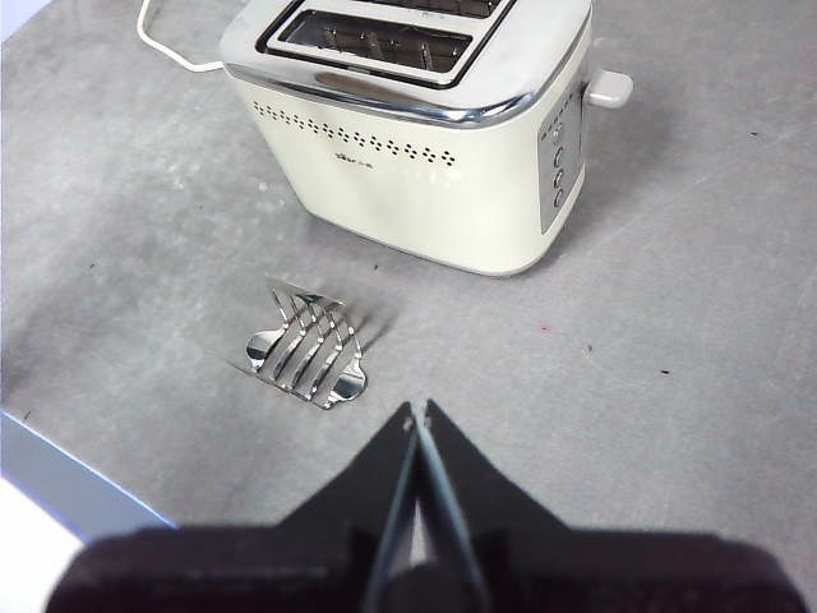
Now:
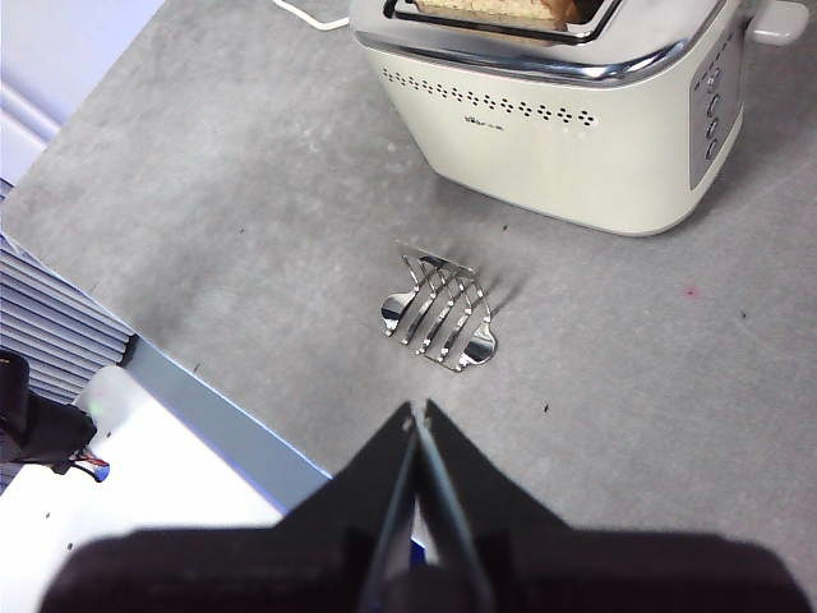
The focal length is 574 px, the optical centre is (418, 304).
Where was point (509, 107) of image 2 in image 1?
[378, 145]
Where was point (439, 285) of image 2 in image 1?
[310, 322]
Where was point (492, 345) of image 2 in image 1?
[361, 381]
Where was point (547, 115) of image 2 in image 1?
[413, 154]
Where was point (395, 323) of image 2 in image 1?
[260, 362]
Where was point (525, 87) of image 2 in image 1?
[393, 126]
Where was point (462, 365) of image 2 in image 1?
[331, 403]
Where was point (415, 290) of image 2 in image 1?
[284, 327]
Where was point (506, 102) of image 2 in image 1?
[375, 140]
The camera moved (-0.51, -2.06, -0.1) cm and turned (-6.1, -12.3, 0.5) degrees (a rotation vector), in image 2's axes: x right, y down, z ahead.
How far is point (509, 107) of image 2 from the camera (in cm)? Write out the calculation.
In image 1: (378, 145)
Lens distortion: small
Without the rotation = (378, 145) rotated by (6.1, 12.3, -0.5) degrees = (501, 75)
Parallax in y = 75 - 107 = -32 px
Pixels from centre = 75 - 304 = -229 px
Depth = (focal length · move down - pixels from centre · move ahead) / parallax = (574 · (-2.06) - (-229) · (-0.1)) / (-32) = (-1182.44 - 22.9) / (-32) = -1205.34 / (-32) = 37.7 cm
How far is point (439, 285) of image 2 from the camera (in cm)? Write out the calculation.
In image 1: (310, 322)
Lens distortion: small
Without the rotation = (310, 322) rotated by (6.1, 12.3, -0.5) degrees = (434, 261)
Parallax in y = 261 - 285 = -24 px
Pixels from centre = 261 - 304 = -43 px
Depth = (focal length · move down - pixels from centre · move ahead) / parallax = (574 · (-2.06) - (-43) · (-0.1)) / (-24) = (-1182.44 - 4.3) / (-24) = -1186.74 / (-24) = 49.4 cm
